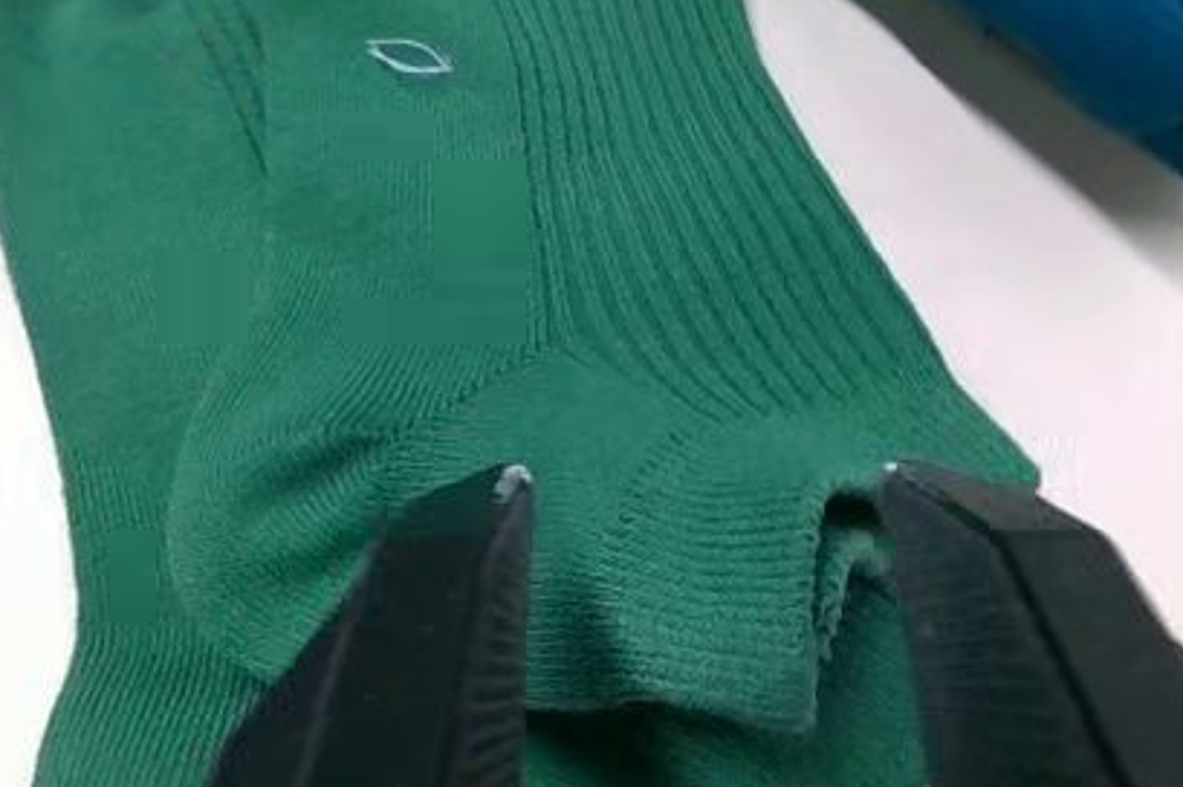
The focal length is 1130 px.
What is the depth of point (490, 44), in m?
0.171
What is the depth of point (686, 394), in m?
0.139
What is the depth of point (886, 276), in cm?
14.6
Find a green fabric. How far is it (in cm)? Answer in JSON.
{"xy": [325, 282], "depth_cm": 14.5}
